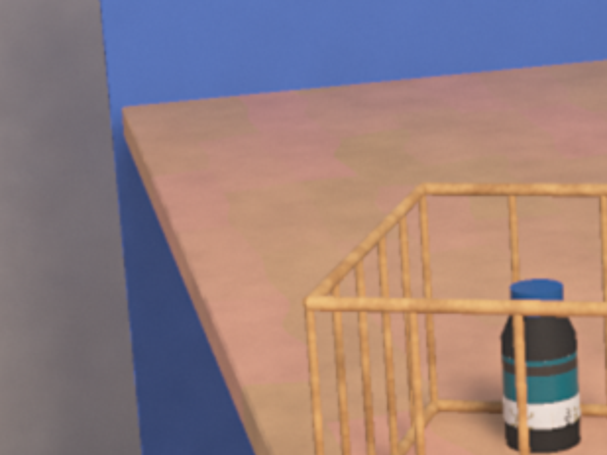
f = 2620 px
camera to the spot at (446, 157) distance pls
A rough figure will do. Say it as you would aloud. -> two hundred fifteen centimetres
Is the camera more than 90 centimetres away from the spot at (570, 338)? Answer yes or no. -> yes
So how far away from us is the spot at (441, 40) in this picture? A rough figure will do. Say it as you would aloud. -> two hundred forty-six centimetres
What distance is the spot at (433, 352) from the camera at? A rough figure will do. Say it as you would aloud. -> one hundred fifty-two centimetres
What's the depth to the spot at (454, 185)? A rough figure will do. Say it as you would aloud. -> one hundred forty-nine centimetres
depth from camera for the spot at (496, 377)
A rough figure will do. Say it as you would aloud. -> one hundred fifty-nine centimetres
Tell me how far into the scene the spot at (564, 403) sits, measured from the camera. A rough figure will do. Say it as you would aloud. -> one hundred forty-five centimetres
